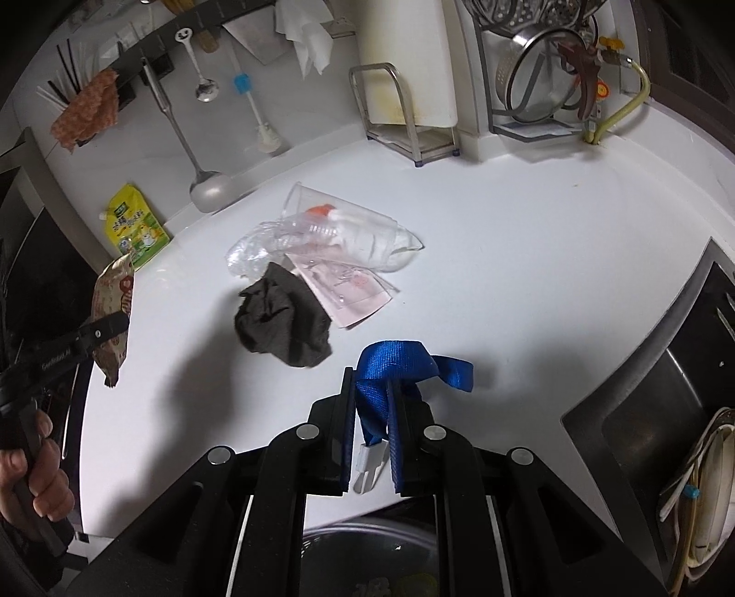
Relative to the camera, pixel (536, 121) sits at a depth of 30.1 centimeters.
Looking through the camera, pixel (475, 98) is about 28.7 centimeters away.
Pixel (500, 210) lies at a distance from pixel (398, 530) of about 31.2 centimeters.
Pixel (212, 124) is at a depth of 38.3 centimeters.
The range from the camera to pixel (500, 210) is 27.5 centimeters.
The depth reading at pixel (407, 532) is 13.0 centimeters.
